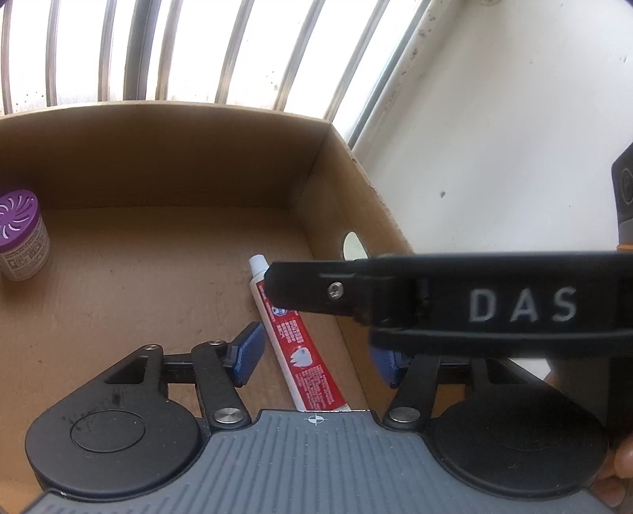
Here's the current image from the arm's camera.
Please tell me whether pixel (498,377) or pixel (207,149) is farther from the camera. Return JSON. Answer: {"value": "pixel (207,149)"}
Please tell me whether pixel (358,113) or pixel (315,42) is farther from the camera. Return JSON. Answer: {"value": "pixel (358,113)"}
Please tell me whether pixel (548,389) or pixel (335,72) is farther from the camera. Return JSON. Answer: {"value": "pixel (335,72)"}
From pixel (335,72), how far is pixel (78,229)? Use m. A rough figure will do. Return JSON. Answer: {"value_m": 0.54}
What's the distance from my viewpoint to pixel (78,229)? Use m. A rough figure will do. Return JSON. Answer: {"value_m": 0.22}
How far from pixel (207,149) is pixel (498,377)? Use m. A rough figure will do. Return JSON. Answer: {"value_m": 0.27}
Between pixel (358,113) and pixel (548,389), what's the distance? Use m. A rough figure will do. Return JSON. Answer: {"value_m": 0.69}
